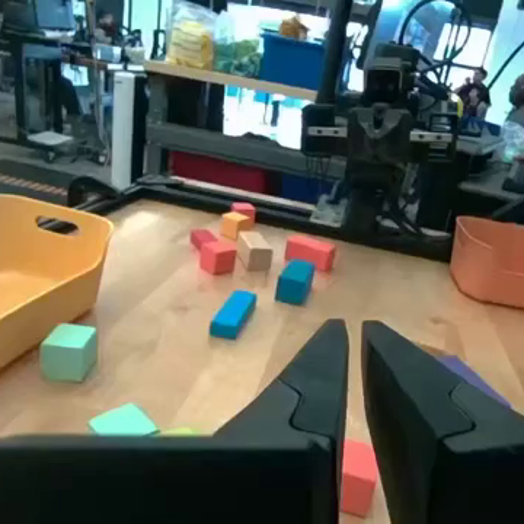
Query: Identify whether the light blue cube at pixel column 125, row 421 is left or right of the gripper in the image. Tell me briefly.
Result: Left, that's it.
Query: Is the light-blue cube at pixel column 70, row 344 left or right of the gripper, and by how much? Roughly is fine. Tell me briefly.
Result: Just about 183 mm to the left.
Query: After a 70 mm push forward along its pointing axis, is the end effector still shy of the light blue cube at pixel column 125, row 421?
Result: Yep
Query: Distance of the light-blue cube at pixel column 70, row 344 from the lens? Roughly is fine. Tell me briefly.
Result: It's roughly 338 mm from the lens.
Query: To get the light blue cube at pixel column 125, row 421 straight ahead of the gripper, up or down in its camera view? Tell me briefly.
Result: Nudge it down.
